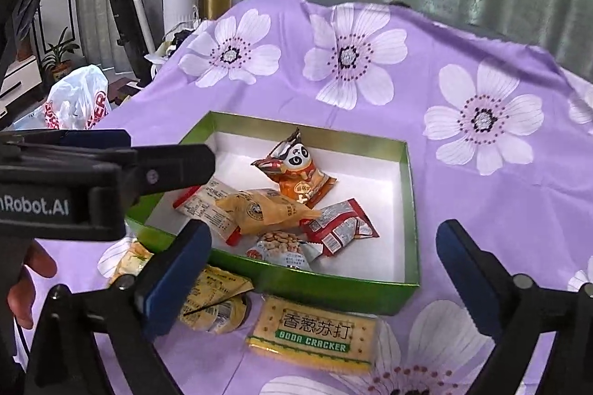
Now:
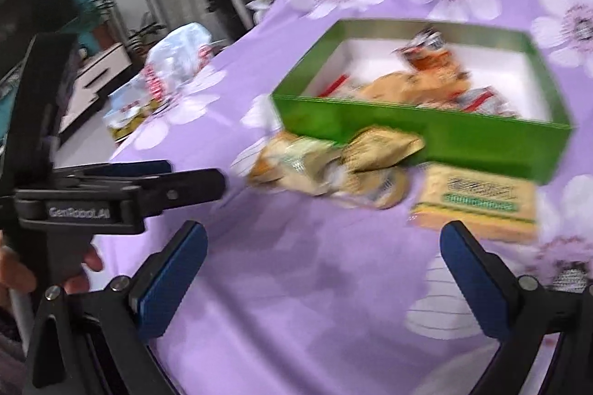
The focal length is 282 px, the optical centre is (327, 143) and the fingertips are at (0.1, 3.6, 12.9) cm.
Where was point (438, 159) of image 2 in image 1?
[276, 293]
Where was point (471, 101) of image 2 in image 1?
[325, 224]
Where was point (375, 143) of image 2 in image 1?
[207, 285]
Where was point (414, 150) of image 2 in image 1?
[248, 289]
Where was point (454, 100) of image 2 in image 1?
[304, 228]
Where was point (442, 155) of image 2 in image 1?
[279, 291]
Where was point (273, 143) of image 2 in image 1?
[128, 257]
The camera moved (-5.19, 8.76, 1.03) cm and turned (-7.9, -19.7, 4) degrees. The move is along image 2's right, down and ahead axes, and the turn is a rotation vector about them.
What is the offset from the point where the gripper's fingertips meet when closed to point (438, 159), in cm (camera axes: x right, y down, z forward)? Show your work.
Same point in image 1: (276, 293)
Lens distortion: too large to triangulate
Estimated depth ~ 23.1 cm
Right of the camera ~ 9.6 cm
Down from the camera ~ 1.4 cm
From the fingertips = (right, down, depth) - fingertips = (9.6, 1.4, 23.1) - (0.1, 3.6, 12.9) = (9.5, -2.2, 10.2) cm
Would closing now pinch that exact spot? no
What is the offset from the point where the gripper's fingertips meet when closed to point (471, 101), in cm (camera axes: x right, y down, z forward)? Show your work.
Same point in image 1: (325, 224)
Lens distortion: too large to triangulate
Estimated depth ~ 27.7 cm
Right of the camera ~ 15.7 cm
Down from the camera ~ -4.5 cm
From the fingertips = (right, down, depth) - fingertips = (15.7, -4.5, 27.7) - (0.1, 3.6, 12.9) = (15.6, -8.1, 14.8) cm
Would closing now pinch that exact spot? no
